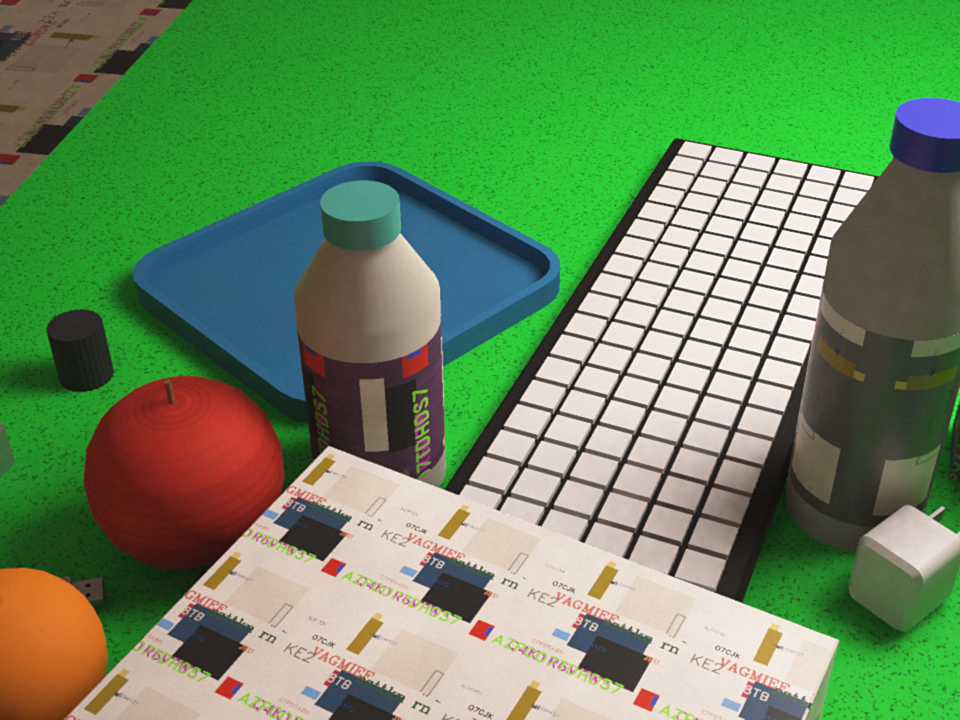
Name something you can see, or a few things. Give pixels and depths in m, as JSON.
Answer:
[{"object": "bottle", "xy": [884, 340], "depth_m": 0.473}, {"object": "cap", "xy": [80, 350], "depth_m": 0.609}]

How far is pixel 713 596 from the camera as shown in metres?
0.443

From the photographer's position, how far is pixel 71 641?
441 millimetres

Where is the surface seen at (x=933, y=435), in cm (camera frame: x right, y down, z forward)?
(17.4, 2.9, 50.3)

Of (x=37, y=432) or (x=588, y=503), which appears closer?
(x=588, y=503)

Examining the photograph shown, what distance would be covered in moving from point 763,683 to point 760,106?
1.708 ft

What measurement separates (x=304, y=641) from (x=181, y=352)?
255mm

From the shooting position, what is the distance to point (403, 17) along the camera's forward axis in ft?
3.183

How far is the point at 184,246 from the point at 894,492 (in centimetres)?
39.0

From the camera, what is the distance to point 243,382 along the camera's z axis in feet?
2.056

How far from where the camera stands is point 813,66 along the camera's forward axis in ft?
2.944

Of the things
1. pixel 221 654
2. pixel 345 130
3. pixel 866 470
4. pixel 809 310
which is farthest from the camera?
pixel 345 130

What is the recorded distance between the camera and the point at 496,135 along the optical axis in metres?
0.823

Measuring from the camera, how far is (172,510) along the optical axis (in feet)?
1.601

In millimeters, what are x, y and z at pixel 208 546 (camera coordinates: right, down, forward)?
(-104, 71, 500)

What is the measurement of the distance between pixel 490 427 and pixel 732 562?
125 mm

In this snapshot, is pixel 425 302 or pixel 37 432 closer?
pixel 425 302

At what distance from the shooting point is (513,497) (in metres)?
0.543
